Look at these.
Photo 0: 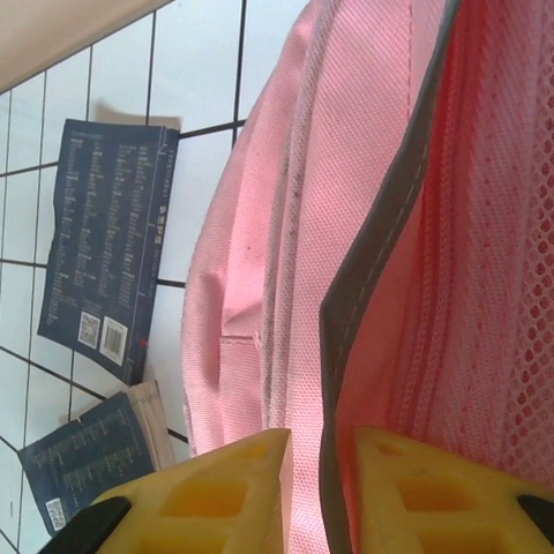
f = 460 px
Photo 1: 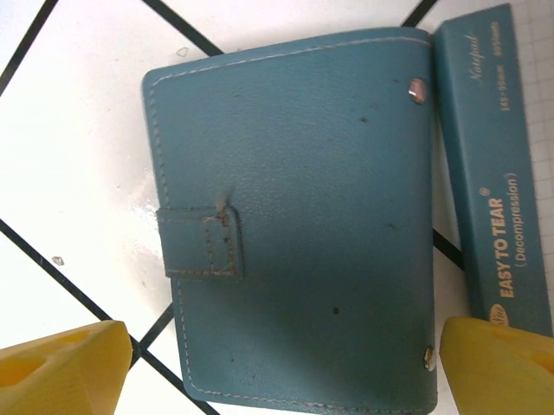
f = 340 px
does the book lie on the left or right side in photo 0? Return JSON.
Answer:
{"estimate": "left"}
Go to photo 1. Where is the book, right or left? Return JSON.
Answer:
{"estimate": "right"}
